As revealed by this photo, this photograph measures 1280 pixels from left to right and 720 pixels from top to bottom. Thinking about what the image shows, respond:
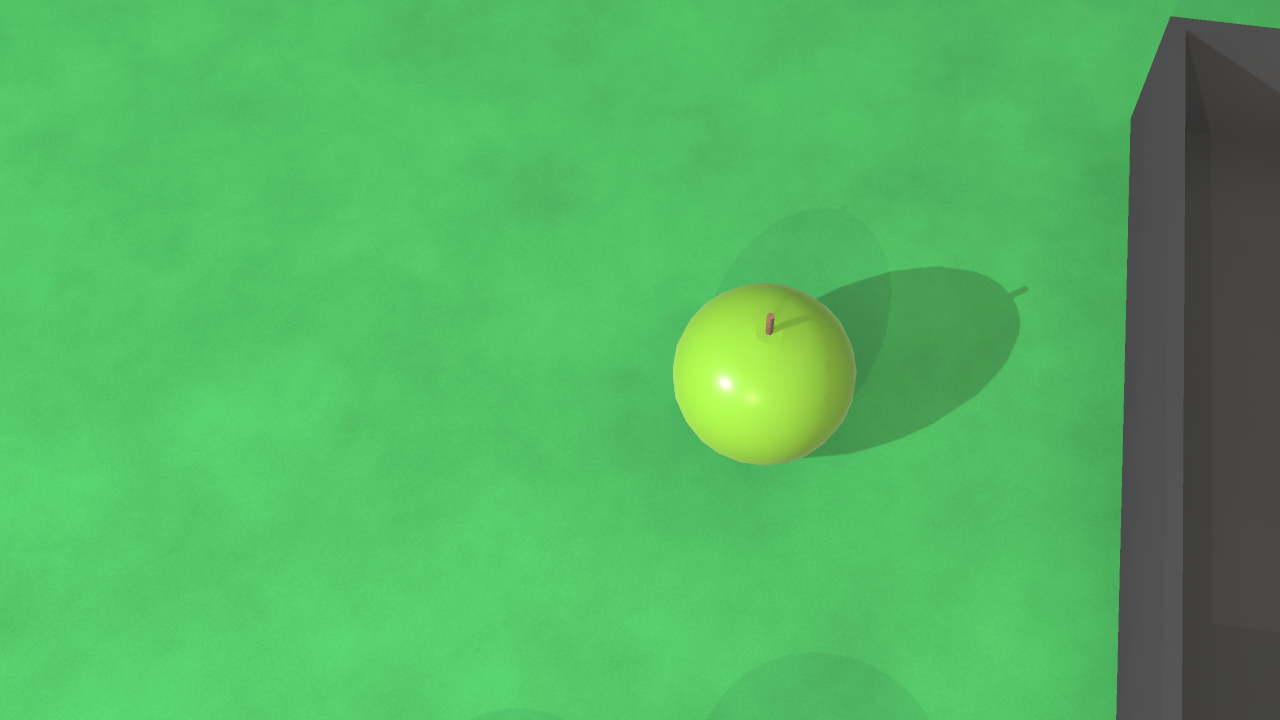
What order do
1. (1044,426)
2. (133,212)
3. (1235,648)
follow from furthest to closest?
(133,212) → (1044,426) → (1235,648)

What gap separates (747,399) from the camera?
0.579 meters

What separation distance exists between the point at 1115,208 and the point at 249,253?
32.7 centimetres

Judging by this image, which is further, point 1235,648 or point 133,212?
point 133,212

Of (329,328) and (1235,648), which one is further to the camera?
(329,328)

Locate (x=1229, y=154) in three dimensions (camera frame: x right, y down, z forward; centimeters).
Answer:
(22.6, -7.9, 68.3)

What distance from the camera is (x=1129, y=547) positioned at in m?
0.592

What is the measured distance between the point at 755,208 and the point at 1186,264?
0.528 feet

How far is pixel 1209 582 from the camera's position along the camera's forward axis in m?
0.597

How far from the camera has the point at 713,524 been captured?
0.612m

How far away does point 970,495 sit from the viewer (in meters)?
0.617

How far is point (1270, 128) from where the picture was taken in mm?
679

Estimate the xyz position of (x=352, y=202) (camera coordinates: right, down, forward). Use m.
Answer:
(-0.109, -0.060, 0.678)

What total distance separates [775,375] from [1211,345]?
17.5cm

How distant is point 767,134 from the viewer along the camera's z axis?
2.271 ft

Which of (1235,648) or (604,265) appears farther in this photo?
(604,265)

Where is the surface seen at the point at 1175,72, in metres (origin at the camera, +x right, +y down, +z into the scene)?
(0.189, -0.102, 0.629)

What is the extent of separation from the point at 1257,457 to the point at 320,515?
326 millimetres

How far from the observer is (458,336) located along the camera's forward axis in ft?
2.128

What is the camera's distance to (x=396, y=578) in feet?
1.978

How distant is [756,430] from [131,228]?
0.257 metres

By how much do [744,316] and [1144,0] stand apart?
256mm

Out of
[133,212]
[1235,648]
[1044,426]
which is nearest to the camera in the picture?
[1235,648]
